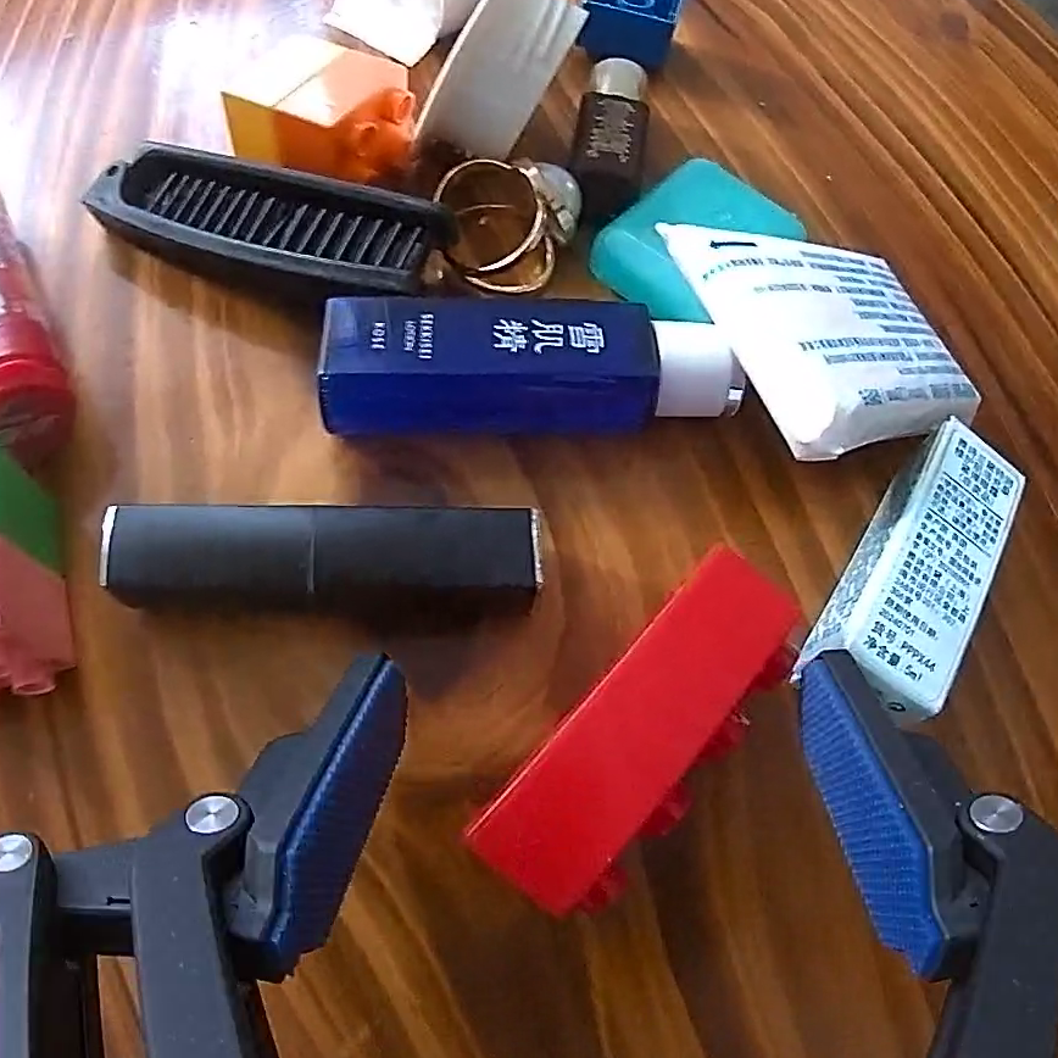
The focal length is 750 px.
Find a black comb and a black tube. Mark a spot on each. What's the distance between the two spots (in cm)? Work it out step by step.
Black comb: pixel (268, 226), depth ≈ 15.9 cm
Black tube: pixel (322, 552), depth ≈ 12.5 cm
Gap across the image ≈ 7.8 cm
Depth gap = 15.9 - 12.5 = 3.4 cm
Total distance = sqrt(gap across the image^2 + depth gap^2) = sqrt(7.8^2 + 3.4^2) = 8.5 cm
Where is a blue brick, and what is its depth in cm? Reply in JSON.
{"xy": [633, 12], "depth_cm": 21.3}
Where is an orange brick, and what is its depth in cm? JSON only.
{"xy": [316, 116], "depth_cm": 15.6}
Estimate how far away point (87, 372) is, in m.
0.15
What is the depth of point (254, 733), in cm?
12.5
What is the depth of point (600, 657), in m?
0.14
